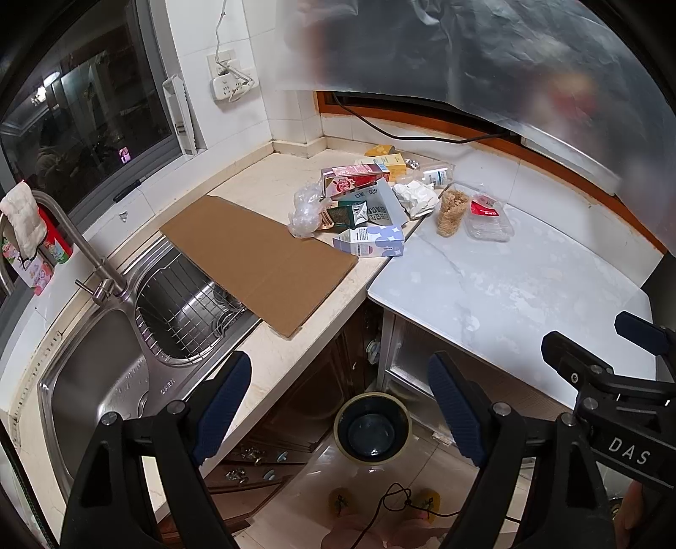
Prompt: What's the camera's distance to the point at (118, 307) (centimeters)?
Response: Measured from the camera, the point at (118, 307) is 43 centimeters away.

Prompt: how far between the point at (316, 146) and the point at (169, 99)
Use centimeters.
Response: A string stretched from the point at (316, 146) to the point at (169, 99) would measure 47 centimeters.

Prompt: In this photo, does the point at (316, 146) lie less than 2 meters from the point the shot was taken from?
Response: yes

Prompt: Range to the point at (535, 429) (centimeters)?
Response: The point at (535, 429) is at a depth of 6 centimeters.

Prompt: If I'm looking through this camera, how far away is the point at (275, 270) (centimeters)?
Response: From the viewpoint of this photo, the point at (275, 270) is 41 centimeters away.

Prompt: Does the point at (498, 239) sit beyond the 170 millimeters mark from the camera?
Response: yes

